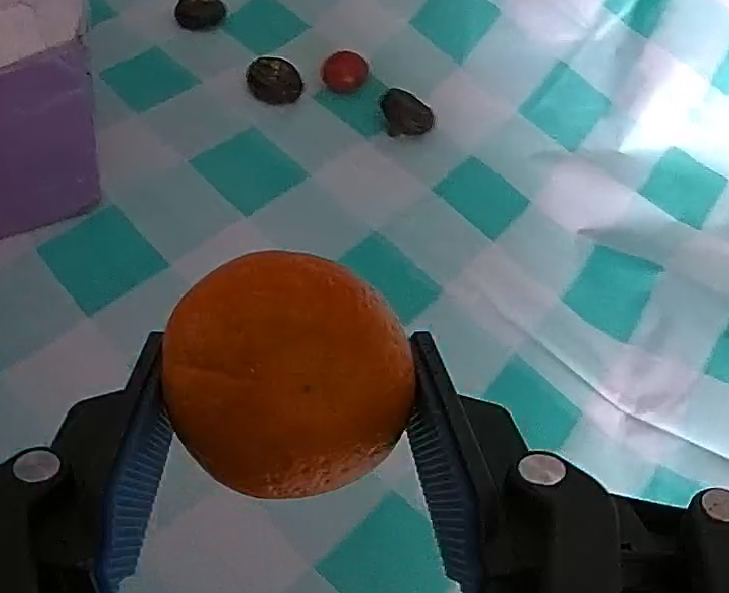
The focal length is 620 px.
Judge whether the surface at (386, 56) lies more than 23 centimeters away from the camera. Yes
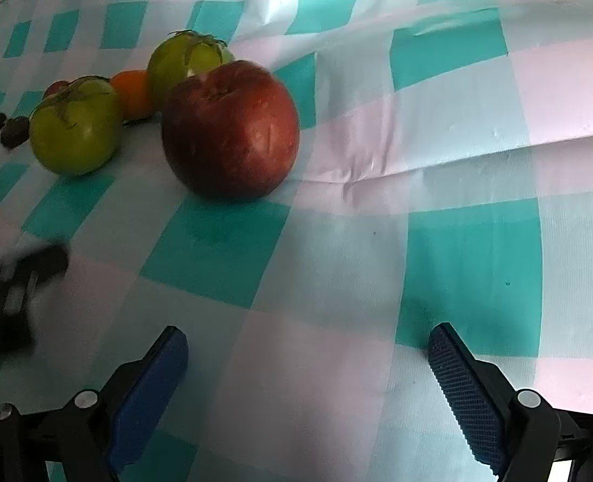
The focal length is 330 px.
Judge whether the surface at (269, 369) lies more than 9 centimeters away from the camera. Yes
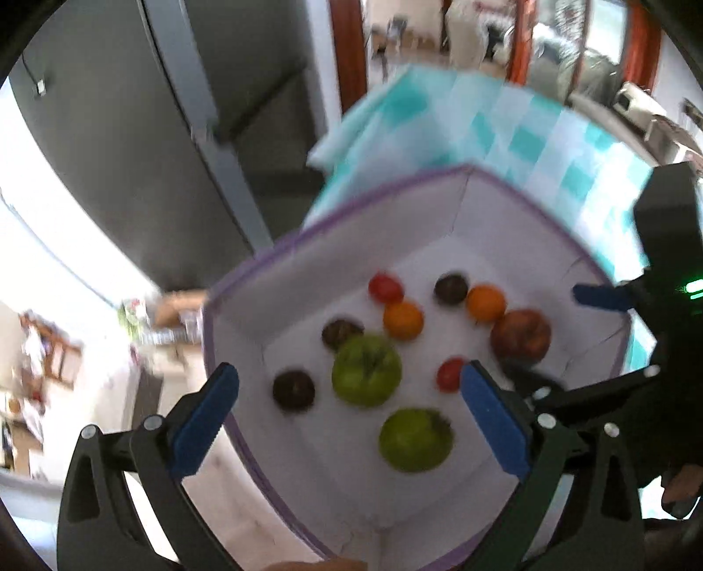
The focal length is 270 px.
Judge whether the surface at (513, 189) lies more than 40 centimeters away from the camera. No
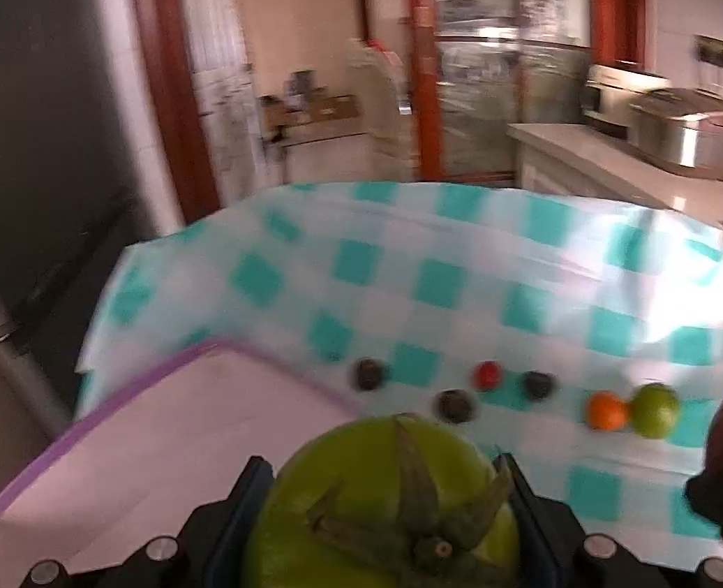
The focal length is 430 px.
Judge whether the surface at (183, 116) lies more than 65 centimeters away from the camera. Yes
